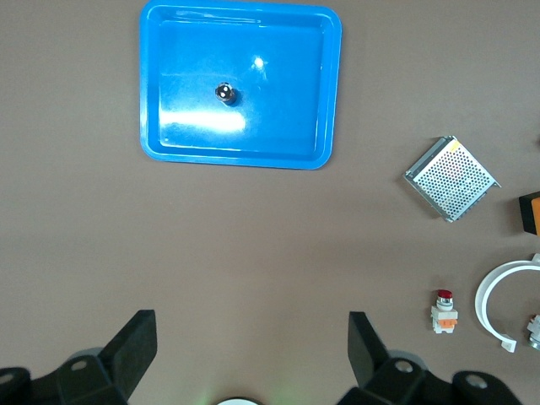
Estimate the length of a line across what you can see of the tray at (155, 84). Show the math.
Actual size ≈ 33.4 cm
Opposite edges: (139, 77), (337, 89)
Size in the image = √((337 - 139)² + (89 - 77)²) = 198 px
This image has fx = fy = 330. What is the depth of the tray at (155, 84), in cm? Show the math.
Depth = focal length · actual size / size in the image = 330 · 33.4 / 198 = 55.7 cm
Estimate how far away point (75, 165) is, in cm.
60.2
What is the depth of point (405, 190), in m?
0.60
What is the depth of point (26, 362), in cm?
67.1
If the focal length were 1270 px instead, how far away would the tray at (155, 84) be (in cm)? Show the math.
Depth = focal length · actual size / size in the image = 1270 · 33.4 / 198 = 214.2 cm
